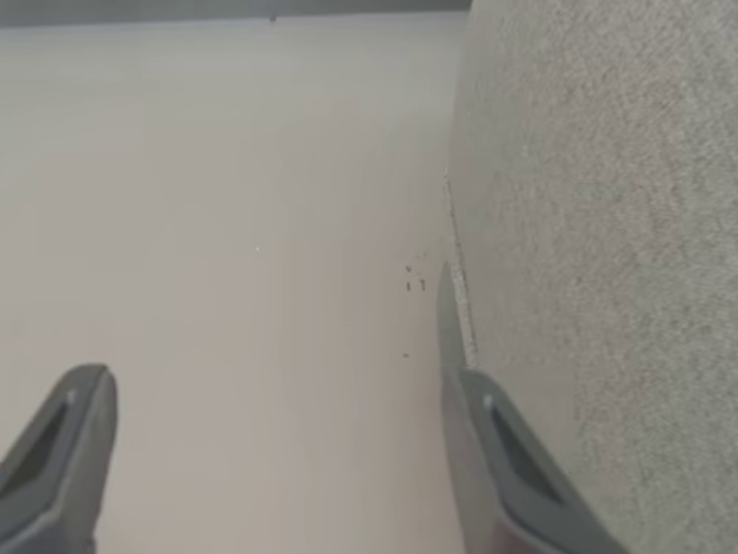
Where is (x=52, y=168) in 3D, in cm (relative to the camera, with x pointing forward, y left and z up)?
(55.0, 22.1, 7.6)

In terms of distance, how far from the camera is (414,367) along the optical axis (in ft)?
1.54

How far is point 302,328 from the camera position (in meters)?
0.48

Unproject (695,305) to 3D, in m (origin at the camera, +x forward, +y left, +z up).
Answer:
(0.166, -0.061, -0.006)

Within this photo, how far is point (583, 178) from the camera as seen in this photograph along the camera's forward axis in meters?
0.21

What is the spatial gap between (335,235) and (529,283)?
284 mm

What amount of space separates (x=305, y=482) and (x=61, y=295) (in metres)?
0.20

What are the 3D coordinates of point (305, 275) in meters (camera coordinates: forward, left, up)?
(0.503, 0.040, 0.001)

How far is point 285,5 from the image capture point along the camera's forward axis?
0.66 meters

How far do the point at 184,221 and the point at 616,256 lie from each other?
1.234 ft

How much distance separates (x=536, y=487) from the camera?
0.297 feet

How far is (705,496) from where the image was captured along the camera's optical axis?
0.506ft

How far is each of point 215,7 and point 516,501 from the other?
63.5cm

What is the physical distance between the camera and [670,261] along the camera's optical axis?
17.5 centimetres

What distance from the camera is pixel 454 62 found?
62.2cm

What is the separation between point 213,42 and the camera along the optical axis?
632 millimetres
